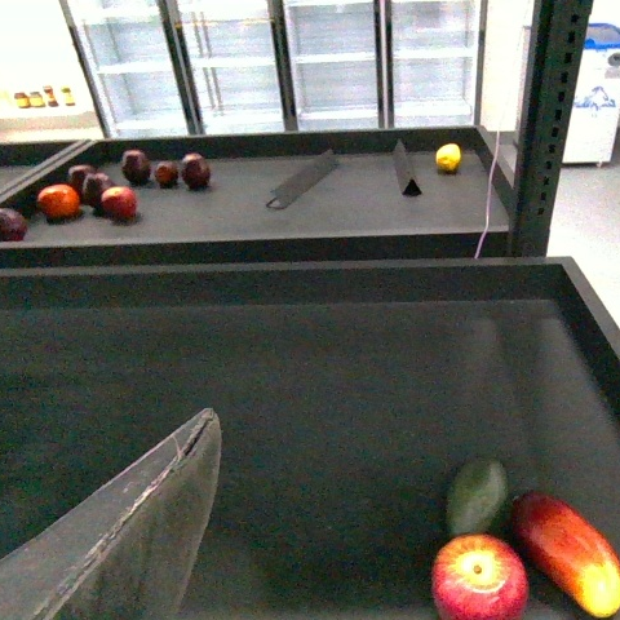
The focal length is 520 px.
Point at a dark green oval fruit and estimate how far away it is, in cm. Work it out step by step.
Position in the image: (475, 497)
Edges: (447, 497), (506, 497)
Span in pixels = 506 - 447 = 59 px
Physical span: about 5.9 cm
Depth = focal length * physical span / span in pixels = 520 * 5.9 / 59 = 52.0 cm
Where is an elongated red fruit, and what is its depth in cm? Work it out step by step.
Position in the image: (565, 548)
Edges: (548, 575), (592, 527)
Span in pixels = sqrt((592 - 548)^2 + (575 - 527)^2) = 65 px
Physical span: about 5.9 cm
Depth = focal length * physical span / span in pixels = 520 * 5.9 / 65 = 47.2 cm
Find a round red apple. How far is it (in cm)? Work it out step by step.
Position in the image: (479, 575)
Edges: (433, 576), (526, 576)
Span in pixels = 526 - 433 = 93 px
Physical span: about 7.6 cm
Depth = focal length * physical span / span in pixels = 520 * 7.6 / 93 = 42.5 cm
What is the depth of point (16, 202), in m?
1.199
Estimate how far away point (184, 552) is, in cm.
8.5
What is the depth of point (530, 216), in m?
0.867
